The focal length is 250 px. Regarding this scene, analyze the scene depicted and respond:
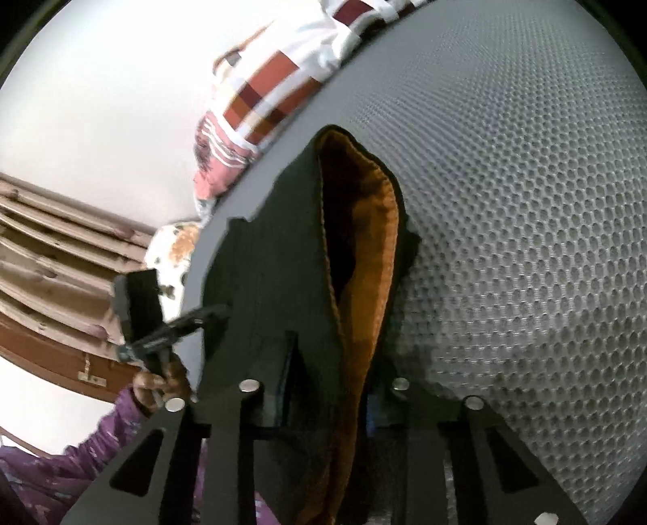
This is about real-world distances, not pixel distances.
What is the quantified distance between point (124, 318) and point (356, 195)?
29.0cm

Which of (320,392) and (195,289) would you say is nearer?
(320,392)

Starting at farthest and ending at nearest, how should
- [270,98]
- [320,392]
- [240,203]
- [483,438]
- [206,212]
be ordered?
[206,212] → [240,203] → [270,98] → [320,392] → [483,438]

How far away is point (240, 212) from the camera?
0.407 metres

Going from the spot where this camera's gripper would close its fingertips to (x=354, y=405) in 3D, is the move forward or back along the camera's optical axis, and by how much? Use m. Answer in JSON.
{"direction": "back", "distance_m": 0.043}

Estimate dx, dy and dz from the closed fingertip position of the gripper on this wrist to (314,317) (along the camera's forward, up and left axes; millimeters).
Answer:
(-28, 18, 5)

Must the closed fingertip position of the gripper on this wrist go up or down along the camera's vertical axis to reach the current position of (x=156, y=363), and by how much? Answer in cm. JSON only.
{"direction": "down", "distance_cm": 7.8}

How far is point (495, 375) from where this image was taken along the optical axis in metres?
0.073

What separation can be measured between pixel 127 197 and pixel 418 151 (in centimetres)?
119.2

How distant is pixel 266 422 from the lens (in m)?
0.062

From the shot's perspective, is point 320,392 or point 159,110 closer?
point 320,392

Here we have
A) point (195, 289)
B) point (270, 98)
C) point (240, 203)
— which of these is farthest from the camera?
point (195, 289)

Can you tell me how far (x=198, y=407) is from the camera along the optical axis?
0.064 m

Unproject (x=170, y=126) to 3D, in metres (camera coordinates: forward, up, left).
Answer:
(0.538, 0.436, 0.453)

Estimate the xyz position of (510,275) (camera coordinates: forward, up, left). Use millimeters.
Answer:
(80, -1, -76)

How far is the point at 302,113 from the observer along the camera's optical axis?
0.325m

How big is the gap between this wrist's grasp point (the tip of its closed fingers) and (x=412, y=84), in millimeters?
201

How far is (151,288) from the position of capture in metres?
0.286

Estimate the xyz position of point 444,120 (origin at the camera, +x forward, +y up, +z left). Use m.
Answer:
(0.120, 0.096, -0.076)

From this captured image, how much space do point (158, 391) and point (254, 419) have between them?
288 millimetres

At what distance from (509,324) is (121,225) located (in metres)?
1.472

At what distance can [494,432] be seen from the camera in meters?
0.048

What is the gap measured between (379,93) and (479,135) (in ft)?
0.398

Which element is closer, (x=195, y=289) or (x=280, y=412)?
(x=280, y=412)

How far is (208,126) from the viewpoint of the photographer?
0.411 m

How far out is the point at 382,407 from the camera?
6.8cm

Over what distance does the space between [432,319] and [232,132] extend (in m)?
0.443
